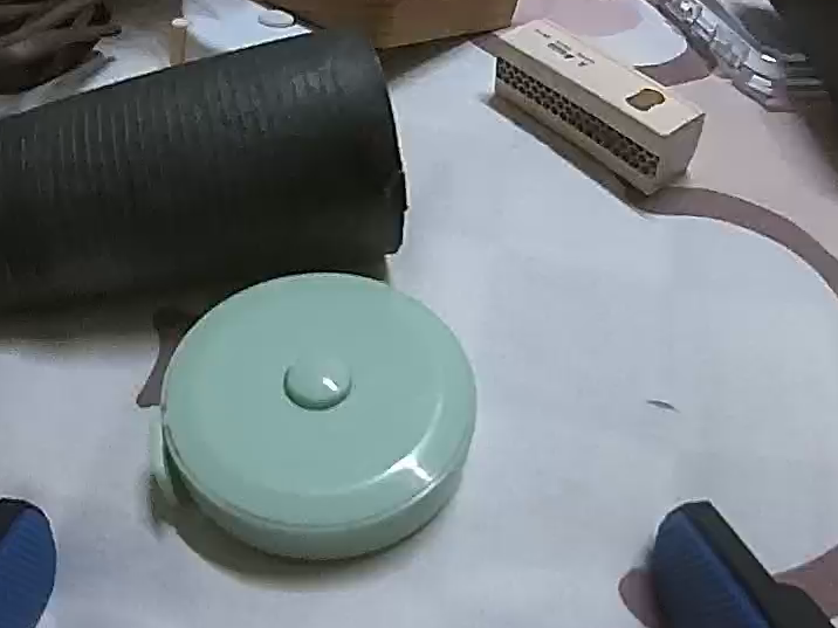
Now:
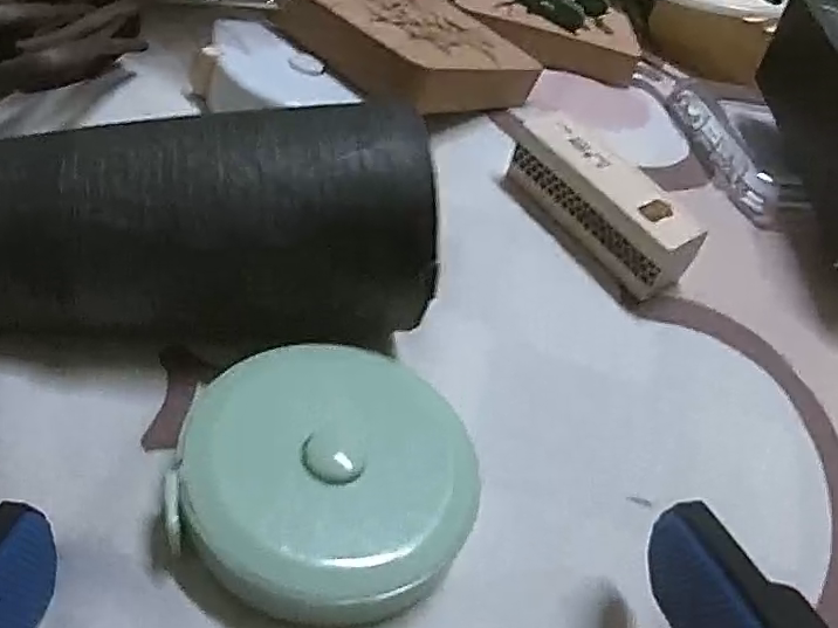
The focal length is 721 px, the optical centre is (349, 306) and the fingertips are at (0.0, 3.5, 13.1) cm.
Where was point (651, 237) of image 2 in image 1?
[644, 127]
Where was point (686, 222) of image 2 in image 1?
[680, 107]
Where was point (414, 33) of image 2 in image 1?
out of view
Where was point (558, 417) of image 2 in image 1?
[565, 323]
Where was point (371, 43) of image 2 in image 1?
out of view
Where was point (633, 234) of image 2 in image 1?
[626, 127]
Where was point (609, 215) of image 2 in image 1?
[599, 112]
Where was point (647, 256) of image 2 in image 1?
[645, 147]
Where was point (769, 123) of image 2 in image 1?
[767, 9]
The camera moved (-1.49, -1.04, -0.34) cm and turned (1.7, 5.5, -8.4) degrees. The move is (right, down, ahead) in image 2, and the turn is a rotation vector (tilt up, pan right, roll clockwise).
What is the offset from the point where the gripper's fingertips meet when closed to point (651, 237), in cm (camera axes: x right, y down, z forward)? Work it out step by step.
In image 1: (644, 127)
Lens distortion: large, but it mostly cancels out here
Corrected for the turn = (644, 127) rotated by (-1.7, -5.5, 8.4) degrees = (585, 193)
Shift in x = 585 - 651 = -66 px
Pixels from centre = 585 - 349 = 236 px
Depth = (focal length × move right - pixels from centre × move ahead) / shift = (721 × (-1.49) - 236 × (-0.34)) / (-66) = (-1074.29 - (-80.24)) / (-66) = -994.05 / (-66) = 15.1 cm
Right of the camera ≈ 6.7 cm
Down from the camera ≈ -1.5 cm
Offset = (right, down, depth) - fingertips = (6.7, -1.5, 15.1) - (0.0, 3.5, 13.1) = (6.7, -5.0, 2.0) cm
Is that point where the fingertips would close? no
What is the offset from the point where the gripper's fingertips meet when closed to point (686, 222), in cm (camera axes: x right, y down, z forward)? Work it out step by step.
In image 1: (680, 107)
Lens distortion: too large to triangulate
Depth ≈ 16.4 cm
Right of the camera ≈ 8.4 cm
Down from the camera ≈ -2.1 cm
Offset = (right, down, depth) - fingertips = (8.4, -2.1, 16.4) - (0.0, 3.5, 13.1) = (8.4, -5.6, 3.3) cm
Is that point where the fingertips would close? no
